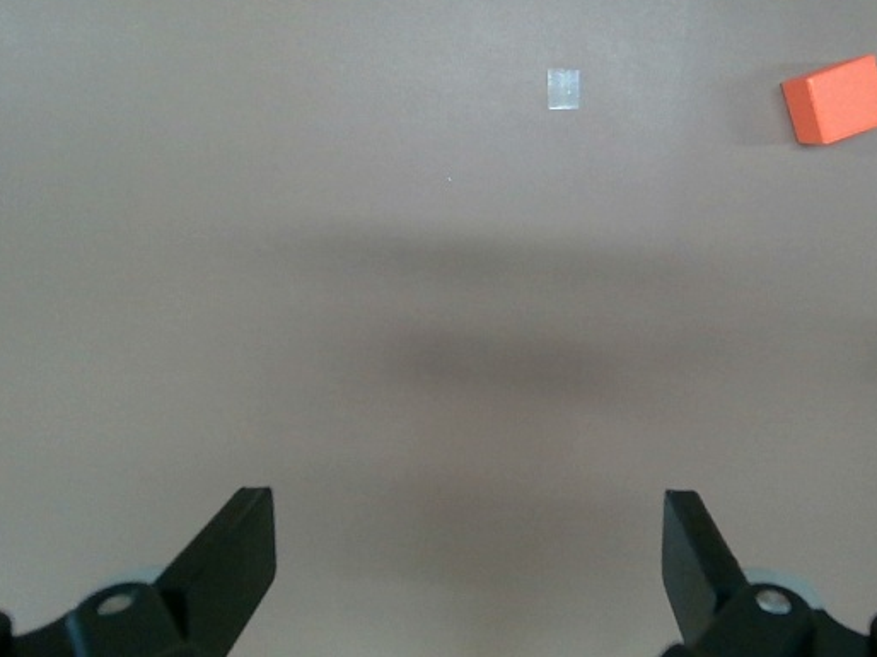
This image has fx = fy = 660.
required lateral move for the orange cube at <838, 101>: Right
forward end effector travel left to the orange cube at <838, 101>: 31.1 cm
